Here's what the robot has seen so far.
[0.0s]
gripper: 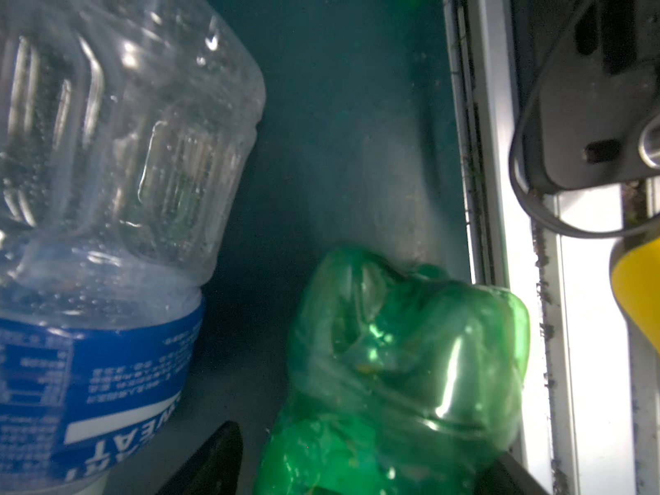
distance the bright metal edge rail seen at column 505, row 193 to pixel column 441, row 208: 2 centimetres.
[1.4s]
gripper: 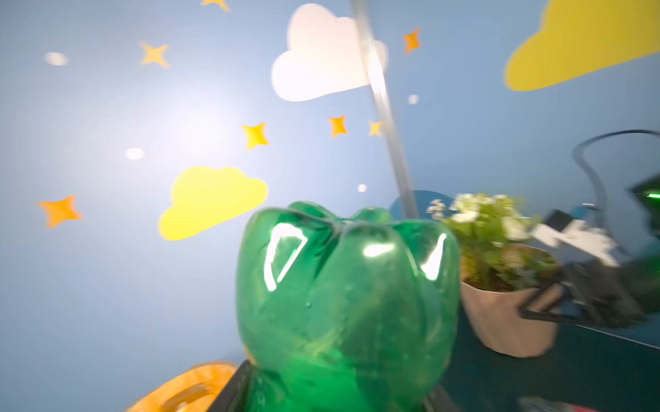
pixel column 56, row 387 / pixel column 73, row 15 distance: 59 centimetres.
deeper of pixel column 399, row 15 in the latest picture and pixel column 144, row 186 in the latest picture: Pixel column 399, row 15 in the latest picture.
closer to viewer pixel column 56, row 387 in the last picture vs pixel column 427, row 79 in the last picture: Pixel column 56, row 387 in the last picture.
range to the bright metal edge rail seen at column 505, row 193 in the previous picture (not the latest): 10 centimetres.
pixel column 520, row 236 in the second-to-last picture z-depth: 10 centimetres.
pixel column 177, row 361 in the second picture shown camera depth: 51 centimetres.
